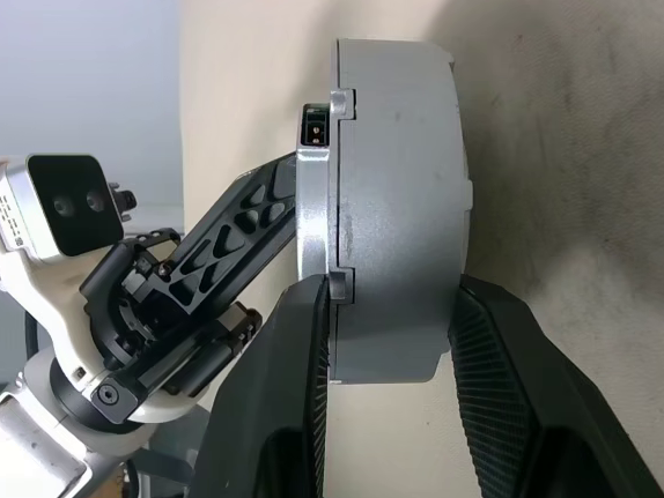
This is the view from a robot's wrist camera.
Q1. So how far away from us is point (530, 99) in this picture? Measure in inches. Return JSON.
A1. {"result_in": 4.7}

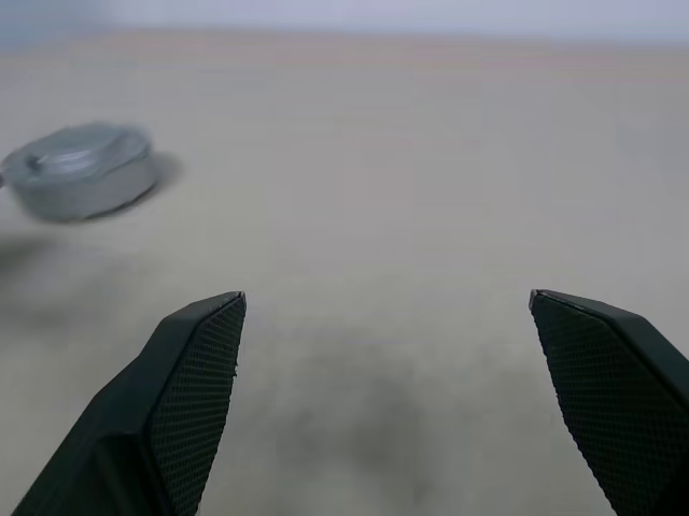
Q2. So how far away from us is point (552, 355) in this picture? Measure in inches. Return JSON.
A2. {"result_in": 3.7}

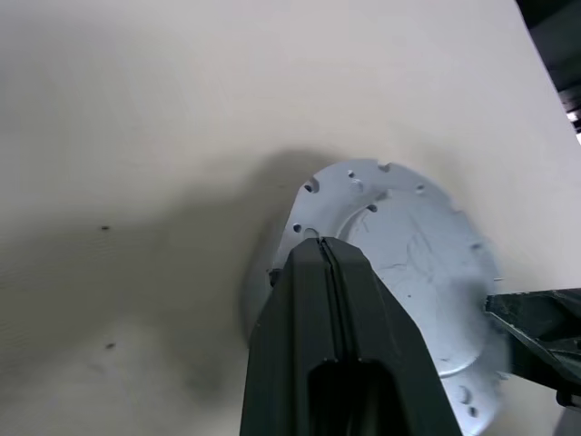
Q3. So how far away from us is point (175, 164) in this picture? Measure in inches. Return JSON.
A3. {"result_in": 4.8}

